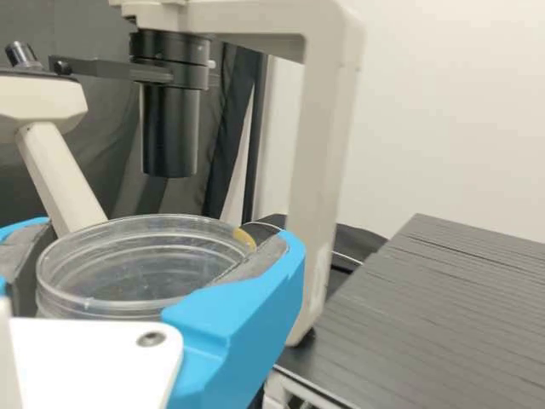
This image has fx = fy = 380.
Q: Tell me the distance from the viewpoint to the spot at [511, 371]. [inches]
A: 11.3
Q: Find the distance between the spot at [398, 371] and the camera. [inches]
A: 10.7
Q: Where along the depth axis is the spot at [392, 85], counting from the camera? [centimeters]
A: 100.1
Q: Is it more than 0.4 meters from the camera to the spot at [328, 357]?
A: No.
